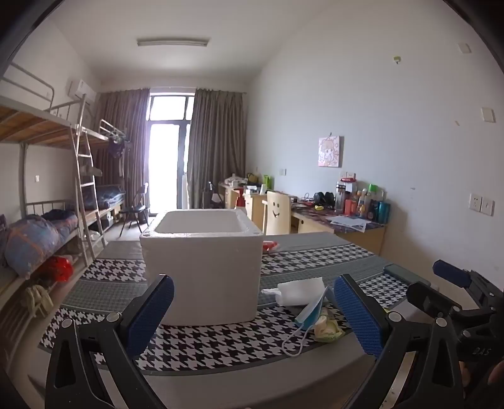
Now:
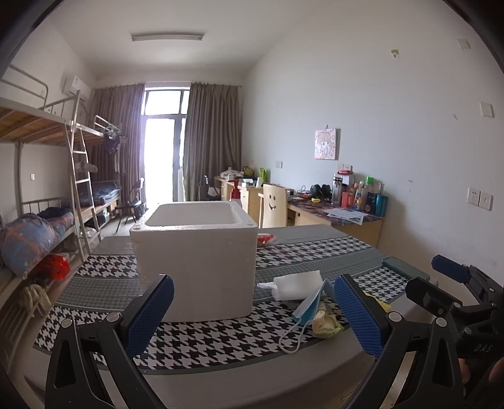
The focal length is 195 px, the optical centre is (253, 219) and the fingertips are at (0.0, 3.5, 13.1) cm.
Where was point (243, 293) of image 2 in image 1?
[248, 299]
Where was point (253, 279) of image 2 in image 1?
[257, 285]
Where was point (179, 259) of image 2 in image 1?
[187, 266]
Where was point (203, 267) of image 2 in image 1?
[210, 273]
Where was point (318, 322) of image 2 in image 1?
[320, 327]
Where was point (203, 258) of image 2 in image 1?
[211, 265]
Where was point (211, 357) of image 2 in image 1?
[216, 359]
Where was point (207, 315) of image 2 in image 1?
[211, 319]
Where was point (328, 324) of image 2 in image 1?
[329, 329]
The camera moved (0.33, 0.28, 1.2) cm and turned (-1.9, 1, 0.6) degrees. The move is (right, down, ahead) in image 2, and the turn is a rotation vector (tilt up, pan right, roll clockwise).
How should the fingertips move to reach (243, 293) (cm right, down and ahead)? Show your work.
Match in image 1: (248, 299)
Lens distortion: small
Without the rotation = (248, 299) rotated by (1.9, -1, -0.6) degrees = (245, 292)
Parallax in x = 245 - 243 = 2 px, too small to triangulate
Depth ≈ 27.9 cm
Right of the camera ≈ -1.4 cm
Down from the camera ≈ 11.3 cm
Offset = (right, down, depth) - fingertips = (-1.4, 11.3, 27.9) - (0.0, 3.5, 13.1) = (-1.4, 7.8, 14.8) cm
Would closing now pinch that exact spot? no
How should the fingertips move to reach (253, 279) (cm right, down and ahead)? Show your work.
Match in image 1: (257, 285)
Lens distortion: small
Without the rotation = (257, 285) rotated by (1.9, -1, -0.6) degrees = (254, 278)
Parallax in x = 254 - 253 = 1 px, too small to triangulate
Depth ≈ 27.6 cm
Right of the camera ≈ -0.1 cm
Down from the camera ≈ 8.8 cm
Offset = (right, down, depth) - fingertips = (-0.1, 8.8, 27.6) - (0.0, 3.5, 13.1) = (-0.1, 5.3, 14.5) cm
Would closing now pinch that exact spot? no
